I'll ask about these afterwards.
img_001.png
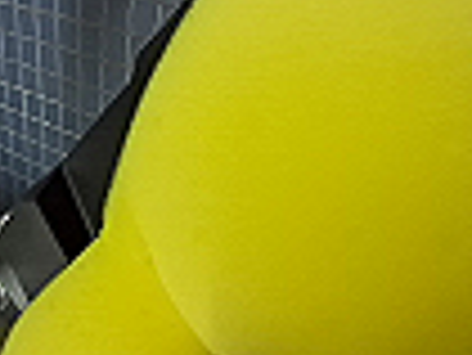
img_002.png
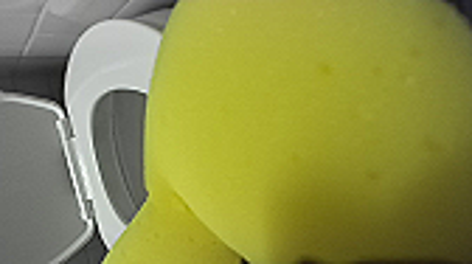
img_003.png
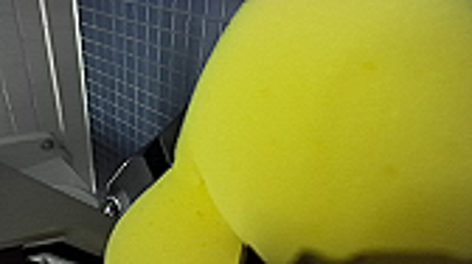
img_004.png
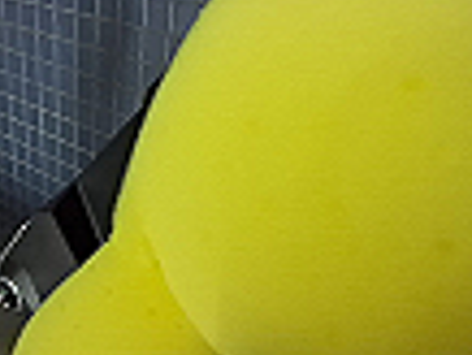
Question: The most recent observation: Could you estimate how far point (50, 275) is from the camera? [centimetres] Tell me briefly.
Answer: Judging by eye, point (50, 275) is 44.1 centimeters from the camera.

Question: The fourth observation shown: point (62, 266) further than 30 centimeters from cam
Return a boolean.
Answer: true

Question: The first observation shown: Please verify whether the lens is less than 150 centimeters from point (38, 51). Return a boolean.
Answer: true

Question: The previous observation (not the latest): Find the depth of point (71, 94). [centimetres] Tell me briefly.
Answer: The photo places point (71, 94) at a depth of 100.6 centimeters.

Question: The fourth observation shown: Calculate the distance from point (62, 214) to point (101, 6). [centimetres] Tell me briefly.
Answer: Between point (62, 214) and point (101, 6), the distance is 38.6 centimeters.

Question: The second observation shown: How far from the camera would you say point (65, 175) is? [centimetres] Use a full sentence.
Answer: Seen from the camera, point (65, 175) lies at a depth of 46.6 centimeters.

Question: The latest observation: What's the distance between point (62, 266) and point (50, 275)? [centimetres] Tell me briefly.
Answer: Point (62, 266) and point (50, 275) are 3.6 centimeters apart.

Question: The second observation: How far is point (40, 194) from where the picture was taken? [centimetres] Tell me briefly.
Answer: The depth of point (40, 194) is 44.2 centimeters.

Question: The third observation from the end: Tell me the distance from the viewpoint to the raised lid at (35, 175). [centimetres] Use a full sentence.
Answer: Judging by eye, the raised lid at (35, 175) is 44.3 centimeters from the camera.

